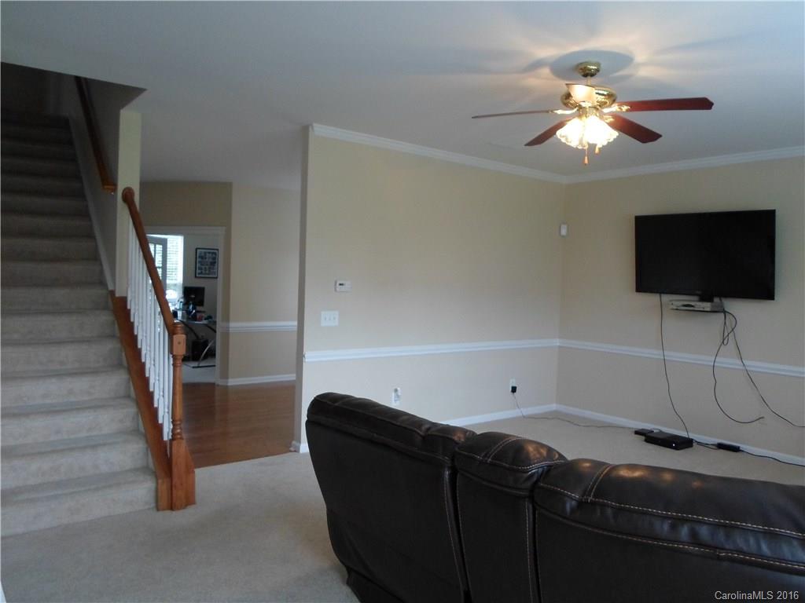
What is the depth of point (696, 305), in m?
5.377
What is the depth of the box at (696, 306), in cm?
542.0
